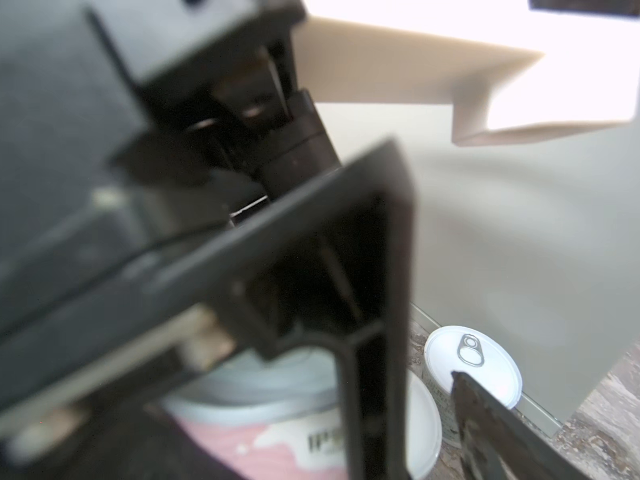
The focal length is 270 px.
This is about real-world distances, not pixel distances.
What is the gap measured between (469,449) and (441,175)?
0.720ft

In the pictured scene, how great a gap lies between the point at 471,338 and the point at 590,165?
159 mm

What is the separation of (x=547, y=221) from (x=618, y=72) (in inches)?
6.86

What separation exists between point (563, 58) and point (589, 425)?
34.0 centimetres

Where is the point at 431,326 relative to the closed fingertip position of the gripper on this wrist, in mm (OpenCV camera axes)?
(137, 48, 231)

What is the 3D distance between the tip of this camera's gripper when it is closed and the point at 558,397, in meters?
0.252

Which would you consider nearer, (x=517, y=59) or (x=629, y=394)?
(x=517, y=59)

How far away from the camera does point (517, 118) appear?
0.062 metres

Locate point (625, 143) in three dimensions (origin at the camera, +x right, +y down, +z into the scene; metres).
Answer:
(0.173, -0.051, 0.154)

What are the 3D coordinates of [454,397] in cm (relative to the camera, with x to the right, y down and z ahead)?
(4.7, 5.2, 9.5)

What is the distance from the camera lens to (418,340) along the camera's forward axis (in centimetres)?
32.5

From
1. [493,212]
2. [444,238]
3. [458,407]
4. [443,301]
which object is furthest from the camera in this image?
[443,301]

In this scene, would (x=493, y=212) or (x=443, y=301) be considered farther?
(x=443, y=301)

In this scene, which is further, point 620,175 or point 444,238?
point 444,238

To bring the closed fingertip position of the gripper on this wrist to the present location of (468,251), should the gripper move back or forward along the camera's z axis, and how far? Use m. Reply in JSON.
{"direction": "forward", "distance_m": 0.161}

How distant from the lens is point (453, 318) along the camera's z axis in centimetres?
29.7

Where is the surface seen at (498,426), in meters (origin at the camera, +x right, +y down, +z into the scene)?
(0.047, 0.046, 0.072)

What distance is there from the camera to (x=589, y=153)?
16.7 centimetres

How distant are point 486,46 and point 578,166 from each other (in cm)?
17.7

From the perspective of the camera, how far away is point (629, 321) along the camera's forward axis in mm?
176

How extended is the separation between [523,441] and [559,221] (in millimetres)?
184

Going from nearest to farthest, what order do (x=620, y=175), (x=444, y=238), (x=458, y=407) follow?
(x=458, y=407), (x=620, y=175), (x=444, y=238)

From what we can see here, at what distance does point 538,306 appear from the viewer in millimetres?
219

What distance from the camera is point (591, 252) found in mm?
181

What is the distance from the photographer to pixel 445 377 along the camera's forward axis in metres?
0.226

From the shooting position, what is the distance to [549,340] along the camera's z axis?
0.220 meters

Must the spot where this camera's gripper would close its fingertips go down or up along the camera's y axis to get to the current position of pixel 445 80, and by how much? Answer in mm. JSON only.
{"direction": "up", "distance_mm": 87}
